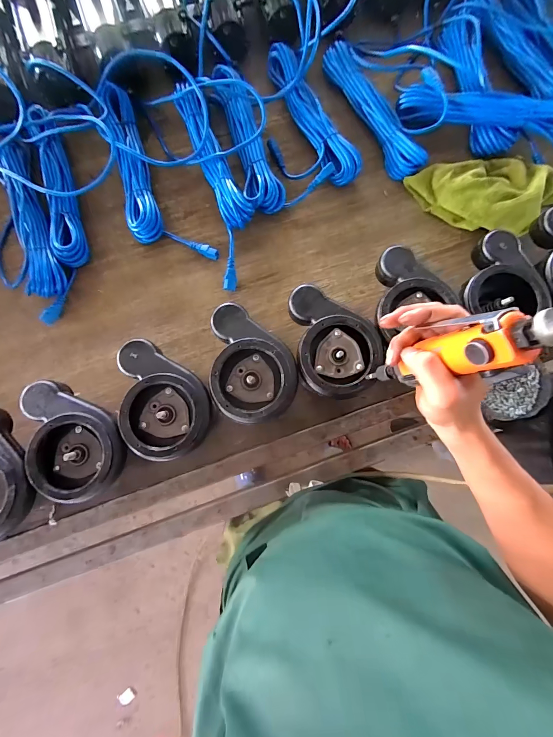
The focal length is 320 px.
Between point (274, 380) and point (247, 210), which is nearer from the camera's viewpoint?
point (274, 380)

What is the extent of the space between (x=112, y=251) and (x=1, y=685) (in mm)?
1747

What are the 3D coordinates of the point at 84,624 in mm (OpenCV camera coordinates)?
(-803, 1069, 1339)

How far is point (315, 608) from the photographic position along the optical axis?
11.00 inches

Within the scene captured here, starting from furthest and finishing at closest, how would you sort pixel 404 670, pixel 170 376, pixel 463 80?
pixel 463 80 > pixel 170 376 > pixel 404 670

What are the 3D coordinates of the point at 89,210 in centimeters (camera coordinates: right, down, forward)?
(-40.1, -33.9, 67.7)

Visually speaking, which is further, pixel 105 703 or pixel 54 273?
pixel 105 703

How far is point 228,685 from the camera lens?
0.28 metres

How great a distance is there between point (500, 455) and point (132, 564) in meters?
1.50

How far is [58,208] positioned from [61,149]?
0.15 m

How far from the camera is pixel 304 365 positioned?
0.43 meters

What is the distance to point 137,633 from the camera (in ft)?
4.30

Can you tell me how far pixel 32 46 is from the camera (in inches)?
25.67

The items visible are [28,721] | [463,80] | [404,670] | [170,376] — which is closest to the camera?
[404,670]

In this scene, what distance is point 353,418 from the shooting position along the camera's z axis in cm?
60.0

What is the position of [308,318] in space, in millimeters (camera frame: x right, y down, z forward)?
(45, -71, 447)

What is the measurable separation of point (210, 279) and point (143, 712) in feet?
5.43

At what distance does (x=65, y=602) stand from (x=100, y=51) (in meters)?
1.83

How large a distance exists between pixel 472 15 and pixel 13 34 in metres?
1.02

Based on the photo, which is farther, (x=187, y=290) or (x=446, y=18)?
(x=446, y=18)

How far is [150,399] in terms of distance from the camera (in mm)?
442

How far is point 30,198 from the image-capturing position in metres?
0.64

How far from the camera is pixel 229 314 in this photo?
0.44m
